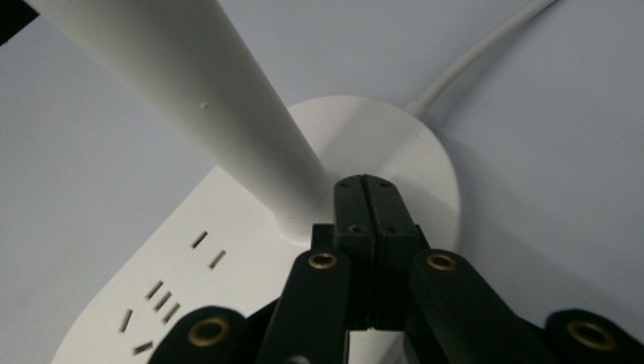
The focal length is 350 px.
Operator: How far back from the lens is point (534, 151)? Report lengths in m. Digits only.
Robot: 0.142
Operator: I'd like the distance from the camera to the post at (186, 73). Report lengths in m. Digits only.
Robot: 0.060
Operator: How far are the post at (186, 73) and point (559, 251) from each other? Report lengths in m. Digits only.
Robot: 0.132
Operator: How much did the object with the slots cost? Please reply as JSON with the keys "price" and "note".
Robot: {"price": null, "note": "The photo doesn't show what it cost, so I can't tell."}
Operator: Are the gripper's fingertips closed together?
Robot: Yes, the two fingertips are pressed together.
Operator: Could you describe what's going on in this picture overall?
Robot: A black two-fingered gripper with brass-coloured fasteners reaches in from the bottom, its fingertips held together. Beyond it is a white object with a flat, rounded base, outlet-like slots and a thick post rising from it. It sits on a plain pale surface, with a cord running off toward the top right.
